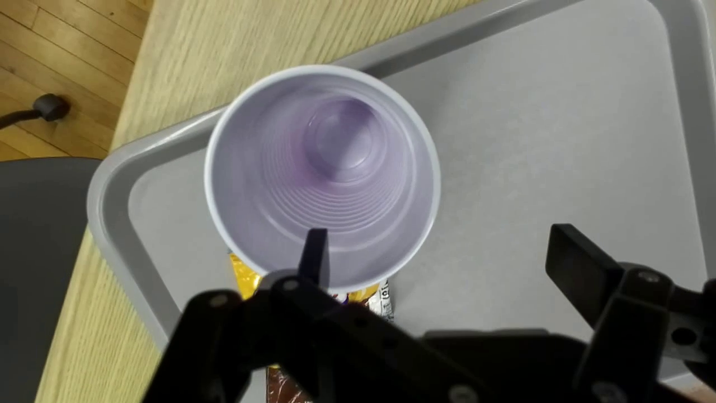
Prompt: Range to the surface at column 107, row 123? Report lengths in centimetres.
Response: 100.9 centimetres

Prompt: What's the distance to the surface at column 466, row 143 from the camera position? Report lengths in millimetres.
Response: 271 millimetres

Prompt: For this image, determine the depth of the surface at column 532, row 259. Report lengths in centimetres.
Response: 29.3 centimetres

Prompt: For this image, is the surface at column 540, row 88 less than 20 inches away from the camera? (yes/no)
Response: yes

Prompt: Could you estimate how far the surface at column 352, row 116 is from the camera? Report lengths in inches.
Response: 10.6 inches

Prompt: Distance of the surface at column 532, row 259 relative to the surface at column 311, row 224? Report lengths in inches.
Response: 6.7 inches

